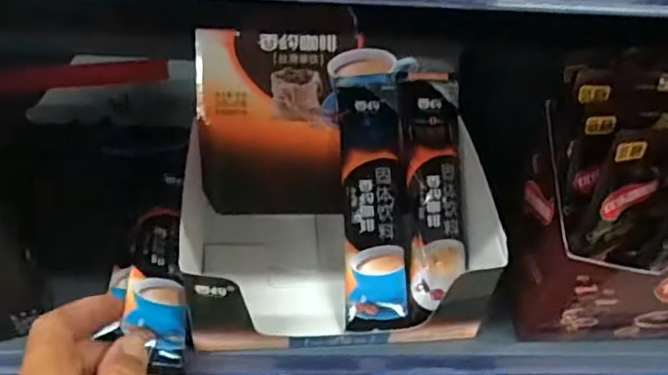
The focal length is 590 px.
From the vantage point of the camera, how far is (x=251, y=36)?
15.88 inches

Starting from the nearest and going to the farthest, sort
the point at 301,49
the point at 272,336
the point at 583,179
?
the point at 583,179 → the point at 272,336 → the point at 301,49

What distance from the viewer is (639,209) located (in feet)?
1.083

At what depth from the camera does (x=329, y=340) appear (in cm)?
37.7

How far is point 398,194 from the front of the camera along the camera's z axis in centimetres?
40.0

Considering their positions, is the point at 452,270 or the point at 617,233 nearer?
the point at 617,233

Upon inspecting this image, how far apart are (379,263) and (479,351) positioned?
0.302 ft

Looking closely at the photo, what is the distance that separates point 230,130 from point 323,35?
0.093 m

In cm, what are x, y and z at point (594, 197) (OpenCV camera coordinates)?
(14.1, 0.5, 31.8)

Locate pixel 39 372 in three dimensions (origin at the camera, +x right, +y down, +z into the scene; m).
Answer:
(-0.142, 0.089, 0.284)

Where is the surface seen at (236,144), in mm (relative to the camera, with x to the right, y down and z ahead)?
(-70, -30, 419)

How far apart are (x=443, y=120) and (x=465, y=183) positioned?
0.155 feet

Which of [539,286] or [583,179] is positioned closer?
[583,179]

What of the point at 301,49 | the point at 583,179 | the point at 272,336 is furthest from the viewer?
the point at 301,49

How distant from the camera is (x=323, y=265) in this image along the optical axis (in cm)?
43.2

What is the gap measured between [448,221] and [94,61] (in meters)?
0.407

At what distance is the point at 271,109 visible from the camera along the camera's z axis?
0.414 meters

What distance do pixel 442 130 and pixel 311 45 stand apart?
109 mm

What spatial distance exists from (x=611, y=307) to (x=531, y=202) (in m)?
0.078

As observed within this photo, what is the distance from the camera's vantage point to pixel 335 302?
1.337 ft

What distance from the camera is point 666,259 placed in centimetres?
32.5

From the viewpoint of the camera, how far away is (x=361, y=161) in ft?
1.314

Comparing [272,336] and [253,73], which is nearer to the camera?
[272,336]
